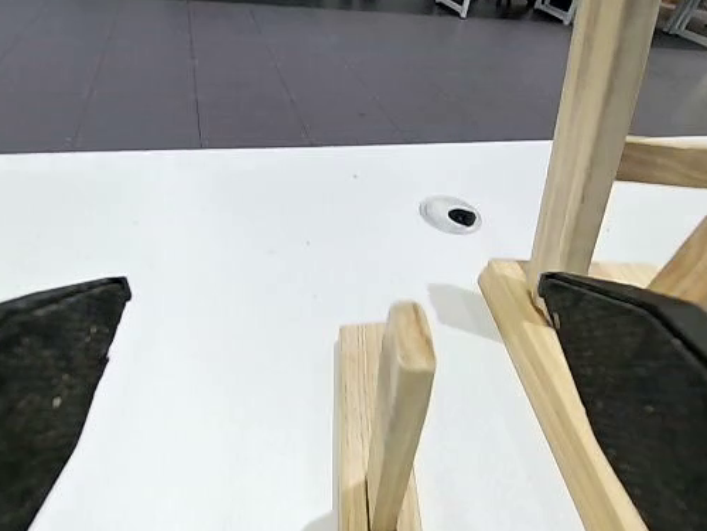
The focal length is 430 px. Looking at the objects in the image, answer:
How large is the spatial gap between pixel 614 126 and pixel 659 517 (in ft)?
0.68

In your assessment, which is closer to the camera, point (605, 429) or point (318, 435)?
point (605, 429)

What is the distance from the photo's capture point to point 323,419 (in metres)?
0.24

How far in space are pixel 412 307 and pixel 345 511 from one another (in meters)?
0.12

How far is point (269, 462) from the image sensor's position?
0.22 meters

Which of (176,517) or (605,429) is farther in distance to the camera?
(176,517)

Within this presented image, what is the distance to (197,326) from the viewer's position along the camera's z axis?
0.29 m

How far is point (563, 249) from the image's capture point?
254mm

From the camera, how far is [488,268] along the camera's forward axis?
1.134 feet

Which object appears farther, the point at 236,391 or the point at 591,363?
the point at 236,391

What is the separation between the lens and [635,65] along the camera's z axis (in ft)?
0.67

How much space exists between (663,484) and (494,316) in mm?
268

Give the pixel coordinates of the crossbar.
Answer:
(395, 415)

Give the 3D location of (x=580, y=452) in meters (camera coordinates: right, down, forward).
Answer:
(0.122, 0.100, 0.223)

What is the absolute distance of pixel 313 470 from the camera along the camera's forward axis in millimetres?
220

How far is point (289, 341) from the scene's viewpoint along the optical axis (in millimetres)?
284

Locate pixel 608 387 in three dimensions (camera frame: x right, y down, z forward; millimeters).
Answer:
(45, 21, 73)

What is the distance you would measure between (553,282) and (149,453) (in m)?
0.22
